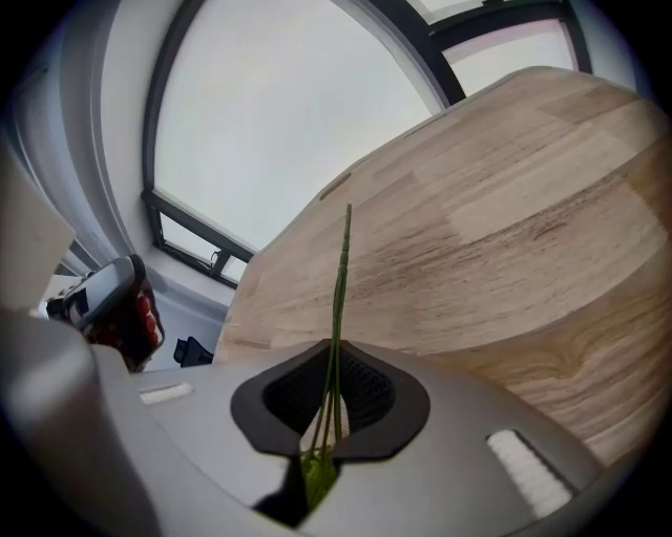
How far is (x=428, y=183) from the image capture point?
173 millimetres

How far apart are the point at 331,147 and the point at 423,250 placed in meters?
0.730

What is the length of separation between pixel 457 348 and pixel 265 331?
320 mm

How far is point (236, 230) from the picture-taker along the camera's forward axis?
115.4cm

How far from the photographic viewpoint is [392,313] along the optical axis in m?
0.133

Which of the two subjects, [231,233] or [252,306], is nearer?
[252,306]

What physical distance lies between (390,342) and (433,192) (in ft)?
0.557

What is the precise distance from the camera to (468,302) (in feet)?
0.302

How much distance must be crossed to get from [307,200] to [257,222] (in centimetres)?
44.7

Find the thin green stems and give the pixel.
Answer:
(338,305)

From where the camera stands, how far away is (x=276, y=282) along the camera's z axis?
1.210 ft

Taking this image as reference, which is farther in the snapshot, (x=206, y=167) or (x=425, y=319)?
(x=206, y=167)

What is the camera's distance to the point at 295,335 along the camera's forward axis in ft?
0.710

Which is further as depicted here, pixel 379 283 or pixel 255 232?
pixel 255 232

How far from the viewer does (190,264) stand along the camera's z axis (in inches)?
61.19

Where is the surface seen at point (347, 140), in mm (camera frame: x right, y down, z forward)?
(47, -548, 609)

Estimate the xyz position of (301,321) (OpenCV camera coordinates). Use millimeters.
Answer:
(-51, 88, 223)

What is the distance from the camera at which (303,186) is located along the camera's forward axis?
81.9 centimetres
